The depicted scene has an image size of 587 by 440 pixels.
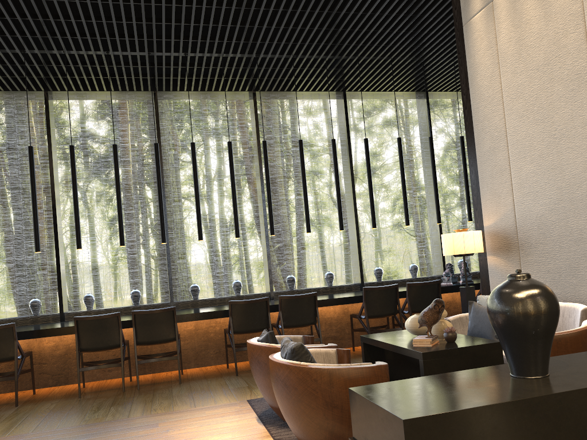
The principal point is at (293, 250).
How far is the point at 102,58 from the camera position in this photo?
684 centimetres

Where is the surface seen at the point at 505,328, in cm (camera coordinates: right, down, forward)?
(96, 36, 230)

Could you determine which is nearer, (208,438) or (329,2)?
(208,438)

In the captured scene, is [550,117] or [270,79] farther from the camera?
[270,79]

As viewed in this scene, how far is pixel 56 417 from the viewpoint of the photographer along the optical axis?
4441mm

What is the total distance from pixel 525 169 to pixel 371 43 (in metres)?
3.25

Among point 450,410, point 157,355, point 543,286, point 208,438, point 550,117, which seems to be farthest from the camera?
point 157,355

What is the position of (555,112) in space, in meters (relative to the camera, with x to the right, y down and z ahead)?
(2.06, -1.09, 4.00)

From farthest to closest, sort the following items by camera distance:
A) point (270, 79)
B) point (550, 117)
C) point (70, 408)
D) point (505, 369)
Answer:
point (270, 79), point (70, 408), point (550, 117), point (505, 369)

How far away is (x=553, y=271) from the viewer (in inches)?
163

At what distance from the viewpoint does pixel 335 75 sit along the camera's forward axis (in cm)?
755

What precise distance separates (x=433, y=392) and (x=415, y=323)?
62.4 inches

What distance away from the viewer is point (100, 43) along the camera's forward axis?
5.92 meters

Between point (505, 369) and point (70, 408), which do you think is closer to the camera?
point (505, 369)

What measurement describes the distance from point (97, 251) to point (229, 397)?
3.71 m

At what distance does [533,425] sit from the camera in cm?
199

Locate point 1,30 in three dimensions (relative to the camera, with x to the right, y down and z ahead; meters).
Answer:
(-3.25, -2.45, 5.65)

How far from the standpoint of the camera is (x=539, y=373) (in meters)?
2.28

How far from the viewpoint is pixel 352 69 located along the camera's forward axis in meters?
7.38

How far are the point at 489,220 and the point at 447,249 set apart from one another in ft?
1.68

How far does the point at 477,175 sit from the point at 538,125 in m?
0.93

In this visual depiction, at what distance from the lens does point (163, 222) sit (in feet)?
20.7

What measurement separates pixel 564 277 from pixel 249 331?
3.25 m
